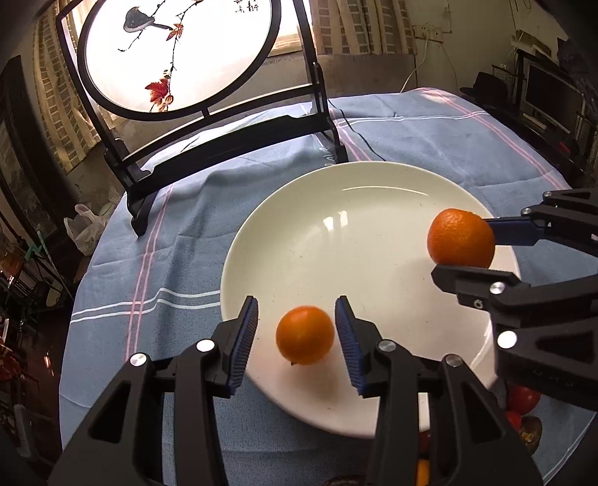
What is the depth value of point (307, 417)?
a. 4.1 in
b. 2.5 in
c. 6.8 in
a
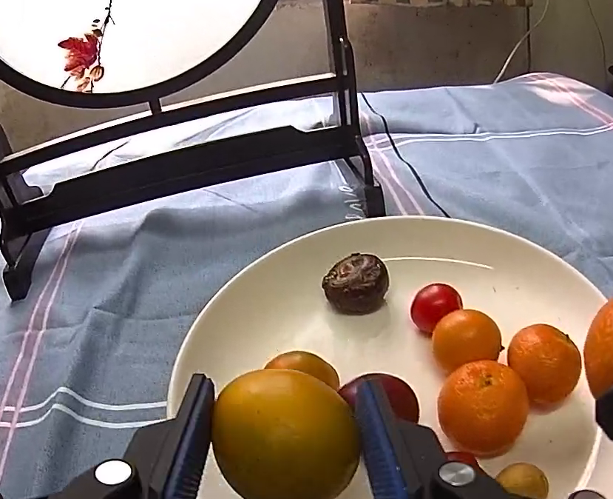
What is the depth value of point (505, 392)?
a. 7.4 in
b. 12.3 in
a
